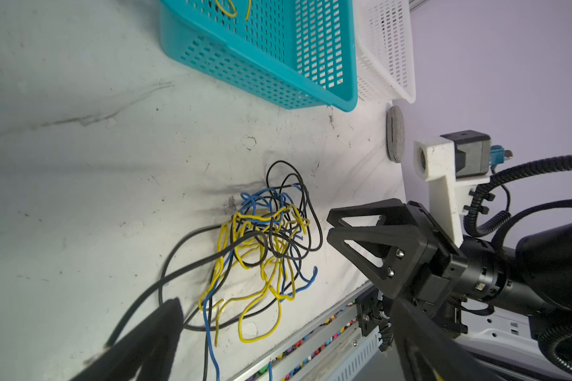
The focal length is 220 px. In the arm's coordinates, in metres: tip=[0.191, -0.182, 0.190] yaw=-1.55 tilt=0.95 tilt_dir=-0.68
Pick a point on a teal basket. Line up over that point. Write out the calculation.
Teal basket: at (285, 55)
Where the gripper would land: (172, 271)
Gap right in the picture: about 0.141 m
Gap up in the picture: about 0.314 m
Picture right, in the arm's axes = (cos(yaw), sin(yaw)) = (cos(-1.55), sin(-1.55)) = (0.021, -1.000)
Picture up, in the arm's axes = (-sin(yaw), cos(yaw)) = (1.000, 0.021)
Move = gap right * picture right + gap up * picture up = 0.141 * (0.021, -1.000) + 0.314 * (1.000, 0.021) = (0.317, -0.134) m
Goal = tip + move = (0.191, -0.182) + (0.317, -0.134) = (0.508, -0.316) m
Distance to move = sqrt(0.317^2 + (-0.134)^2) = 0.344 m
Lined up already (within 0.02 m)? 0.344 >= 0.02, so no
